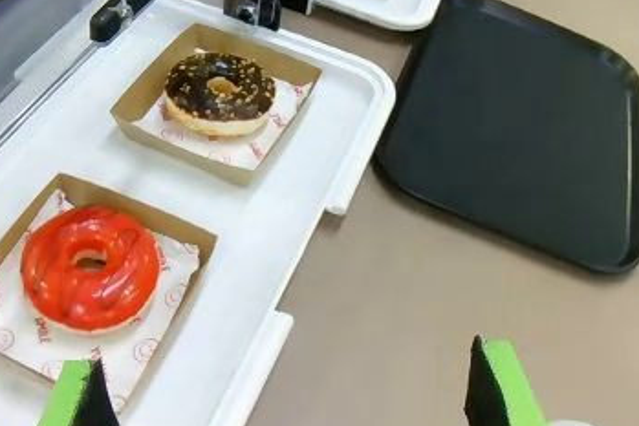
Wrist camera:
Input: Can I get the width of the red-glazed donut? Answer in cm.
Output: 8.7
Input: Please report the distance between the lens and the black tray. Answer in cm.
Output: 59.7
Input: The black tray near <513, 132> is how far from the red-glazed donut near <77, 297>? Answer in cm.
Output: 42.7
